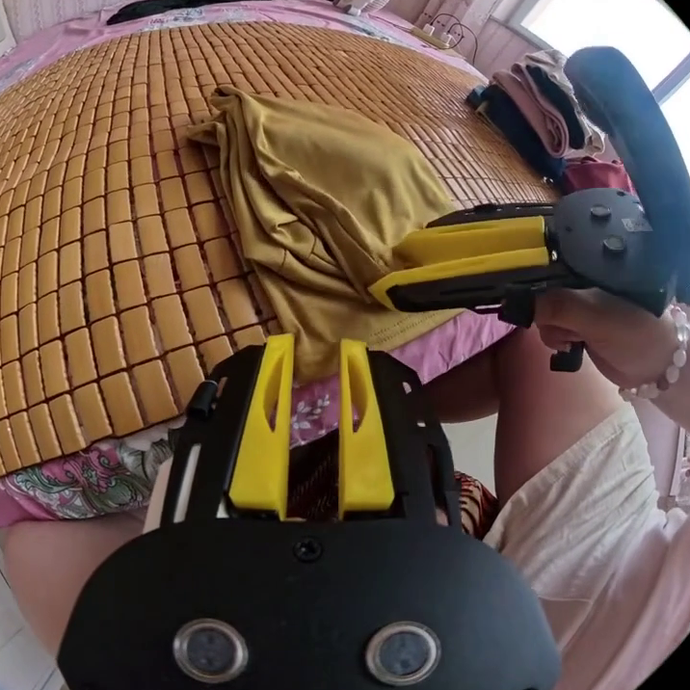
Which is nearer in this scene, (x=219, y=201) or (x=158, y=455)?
(x=158, y=455)

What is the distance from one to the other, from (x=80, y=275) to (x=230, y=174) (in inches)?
6.09

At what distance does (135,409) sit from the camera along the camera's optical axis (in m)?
0.144

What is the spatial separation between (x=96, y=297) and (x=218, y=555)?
8.12 inches

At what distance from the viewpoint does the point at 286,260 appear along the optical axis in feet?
0.646

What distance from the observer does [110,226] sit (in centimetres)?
16.0

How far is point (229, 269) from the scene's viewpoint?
19.4cm

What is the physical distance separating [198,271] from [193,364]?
0.073 m

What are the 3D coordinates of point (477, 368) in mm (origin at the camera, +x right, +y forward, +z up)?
(225, 433, -40)

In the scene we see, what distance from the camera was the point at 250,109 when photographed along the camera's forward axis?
18.6 cm

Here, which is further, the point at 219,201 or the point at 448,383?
the point at 448,383

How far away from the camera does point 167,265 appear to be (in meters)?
0.175

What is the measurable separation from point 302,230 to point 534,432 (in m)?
0.338

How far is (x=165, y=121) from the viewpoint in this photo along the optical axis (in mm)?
203

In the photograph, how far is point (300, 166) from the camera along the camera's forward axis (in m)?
0.214

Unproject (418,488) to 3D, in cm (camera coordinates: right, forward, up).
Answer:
(2.0, 6.6, -3.8)

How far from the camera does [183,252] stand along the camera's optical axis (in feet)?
0.599

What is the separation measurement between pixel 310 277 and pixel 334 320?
0.126 ft

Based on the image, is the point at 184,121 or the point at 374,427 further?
the point at 184,121

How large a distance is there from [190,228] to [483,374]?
45.2 cm

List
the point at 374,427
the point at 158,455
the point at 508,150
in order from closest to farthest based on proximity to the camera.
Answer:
the point at 374,427 < the point at 158,455 < the point at 508,150

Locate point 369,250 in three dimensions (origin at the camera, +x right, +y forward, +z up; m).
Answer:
(0.020, 0.202, 0.073)

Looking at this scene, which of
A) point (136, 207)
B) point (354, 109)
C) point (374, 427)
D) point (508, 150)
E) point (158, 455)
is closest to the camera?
point (374, 427)
